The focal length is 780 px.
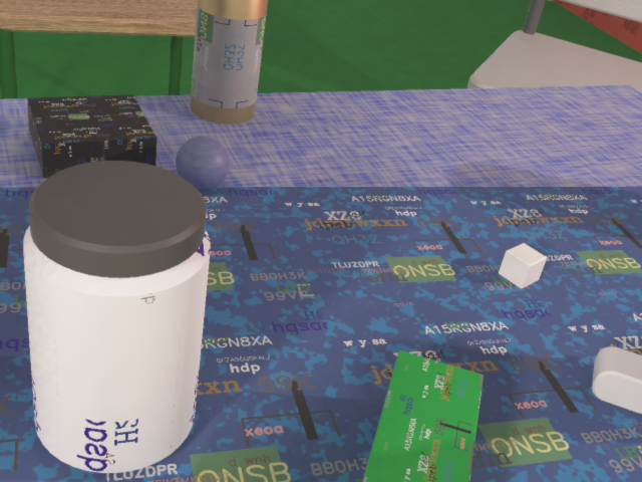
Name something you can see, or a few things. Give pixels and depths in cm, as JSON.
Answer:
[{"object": "jar", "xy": [115, 312], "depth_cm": 30.2}, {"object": "box", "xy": [89, 131], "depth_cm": 57.2}, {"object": "cube", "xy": [522, 265], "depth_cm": 53.1}, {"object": "ball", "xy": [203, 162], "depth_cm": 55.4}]

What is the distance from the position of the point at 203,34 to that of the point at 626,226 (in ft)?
1.251

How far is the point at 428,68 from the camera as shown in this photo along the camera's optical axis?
275.9 centimetres

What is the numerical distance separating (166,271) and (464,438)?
6.26 inches

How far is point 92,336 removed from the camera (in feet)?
1.011

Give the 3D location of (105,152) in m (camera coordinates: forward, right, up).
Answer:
(0.570, -0.157, 0.065)

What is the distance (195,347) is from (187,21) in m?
1.188

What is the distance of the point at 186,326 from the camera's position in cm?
32.9

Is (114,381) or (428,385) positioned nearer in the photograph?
(114,381)

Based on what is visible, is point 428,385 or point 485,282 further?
point 485,282

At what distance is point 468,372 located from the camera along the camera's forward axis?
1.310 ft

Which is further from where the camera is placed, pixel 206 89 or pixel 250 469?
pixel 206 89

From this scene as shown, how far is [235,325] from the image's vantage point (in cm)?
45.9

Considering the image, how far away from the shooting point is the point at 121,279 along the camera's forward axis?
0.299m

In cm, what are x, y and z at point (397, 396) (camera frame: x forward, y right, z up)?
(37.7, 3.7, -7.5)

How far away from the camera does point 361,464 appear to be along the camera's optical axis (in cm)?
38.7

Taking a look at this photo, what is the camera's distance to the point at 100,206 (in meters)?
0.311

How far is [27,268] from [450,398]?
0.204 metres
